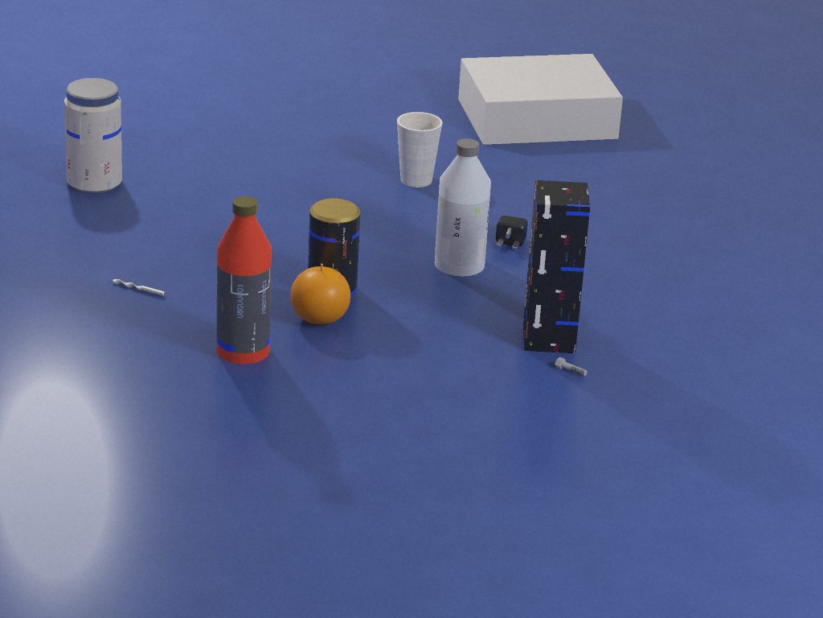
Q1. distance the bottle @ (463, 213) and pixel (112, 120)
Use m. Tell me briefly.
A1. Looks like 0.53 meters.

Q2. distance pixel (302, 327) and pixel (258, 279)
Use m. Tell me briefly.
A2. Looks like 0.16 meters.

Q3. distance the jar @ (93, 135) and pixel (111, 471)
Use m. Tell me briefly.
A3. Looks like 0.71 meters.

Q4. distance pixel (745, 503) and pixel (374, 55)
Use m. Tell me briefly.
A4. Looks like 1.34 meters.

Q5. between pixel (481, 67) and pixel (745, 503) which is further from camera
Tell me briefly.
A5. Pixel (481, 67).

Q6. For this image, determine the depth of the bottle @ (463, 213). Use m. Answer in a sentence.
A6. The camera is 2.89 meters from the bottle @ (463, 213).

Q7. Assess if pixel (374, 55) is at a larger distance from the camera than the jar @ (93, 135).
A7. yes

